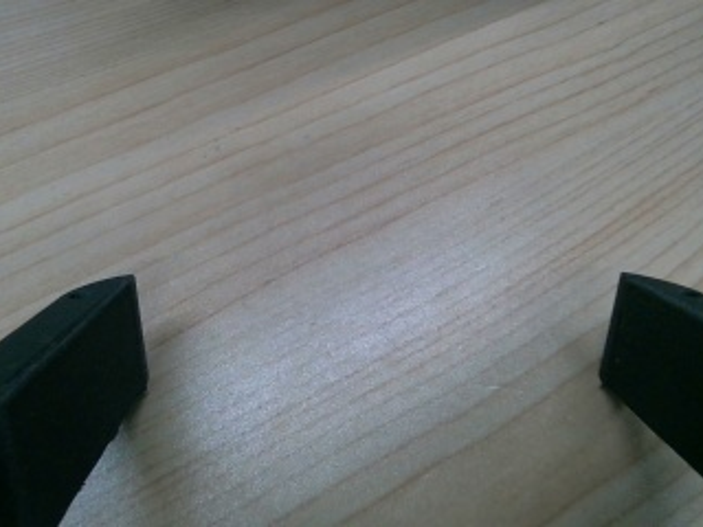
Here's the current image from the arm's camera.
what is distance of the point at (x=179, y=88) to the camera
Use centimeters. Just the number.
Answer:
13.7
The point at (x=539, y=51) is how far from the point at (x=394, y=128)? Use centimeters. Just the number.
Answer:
6.1
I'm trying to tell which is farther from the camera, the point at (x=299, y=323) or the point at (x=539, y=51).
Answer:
point at (x=539, y=51)
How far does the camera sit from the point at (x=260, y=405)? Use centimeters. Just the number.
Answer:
10.1
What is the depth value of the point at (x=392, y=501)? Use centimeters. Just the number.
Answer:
9.5
